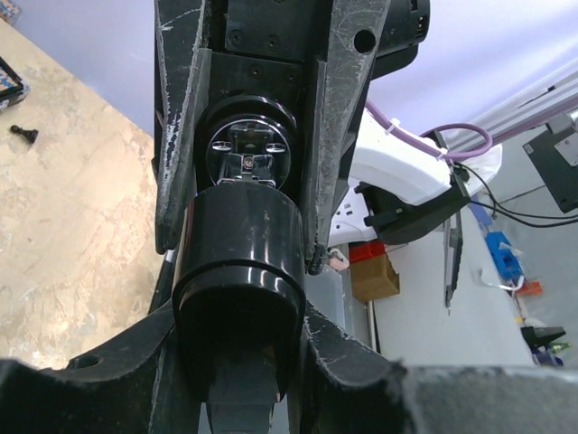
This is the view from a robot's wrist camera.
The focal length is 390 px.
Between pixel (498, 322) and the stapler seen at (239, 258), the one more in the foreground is the stapler seen at (239, 258).
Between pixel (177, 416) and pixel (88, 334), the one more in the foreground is pixel (177, 416).
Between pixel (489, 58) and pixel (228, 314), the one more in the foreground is pixel (228, 314).
